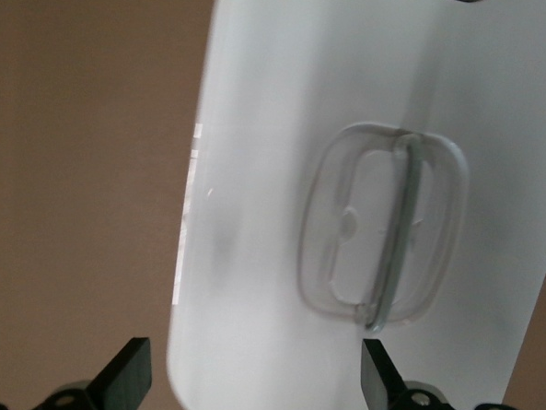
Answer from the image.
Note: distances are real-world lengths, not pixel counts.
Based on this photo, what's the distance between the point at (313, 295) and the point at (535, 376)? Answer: My estimate is 17.1 centimetres.
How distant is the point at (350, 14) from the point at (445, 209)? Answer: I'd say 12.4 centimetres.
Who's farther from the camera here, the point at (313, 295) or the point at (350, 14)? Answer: The point at (313, 295), I'd say.
